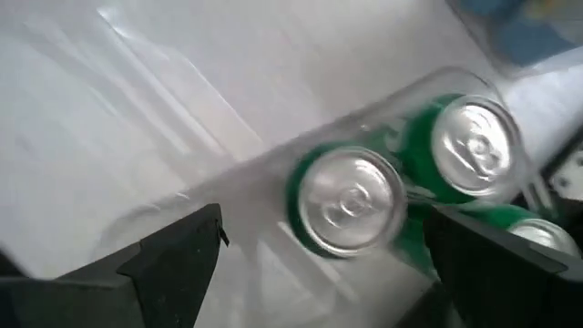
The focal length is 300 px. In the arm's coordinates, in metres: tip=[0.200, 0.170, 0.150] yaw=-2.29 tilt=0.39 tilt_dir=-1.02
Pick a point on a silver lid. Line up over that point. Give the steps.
Silver lid: at (351, 197)
Spot straight below the gripper: (309, 203)
Gap right in the picture ≈ 0.021 m
Gap up in the picture ≈ 0.003 m
Picture right, in the arm's axes = (cos(yaw), sin(yaw)) = (cos(-2.29), sin(-2.29)) = (-0.659, -0.752)
Picture up, in the arm's axes = (-sin(yaw), cos(yaw)) = (0.752, -0.659)
Move = gap right · picture right + gap up · picture up = 0.021 · (-0.659, -0.752) + 0.003 · (0.752, -0.659) = (-0.012, -0.018) m
Goal = tip + move = (0.200, 0.170) + (-0.012, -0.018) = (0.188, 0.152) m
Length of the move = √((-0.012)² + (-0.018)²) = 0.022 m
Lined up before moving (within 0.02 m)? 0.022 ≥ 0.02, so no
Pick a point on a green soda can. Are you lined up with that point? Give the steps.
Green soda can: at (456, 154)
Spot straight below the gripper: (309, 203)
Gap right in the picture ≈ 0.082 m
Gap up in the picture ≈ 0.025 m
Picture right, in the arm's axes = (cos(yaw), sin(yaw)) = (cos(-2.29), sin(-2.29)) = (-0.659, -0.752)
Picture up, in the arm's axes = (-sin(yaw), cos(yaw)) = (0.752, -0.659)
Move = gap right · picture right + gap up · picture up = 0.082 · (-0.659, -0.752) + 0.025 · (0.752, -0.659) = (-0.035, -0.078) m
Goal = tip + move = (0.200, 0.170) + (-0.035, -0.078) = (0.165, 0.092) m
Length of the move = √((-0.035)² + (-0.078)²) = 0.085 m
Lined up (within 0.02 m)? 0.085 ≥ 0.02, so no
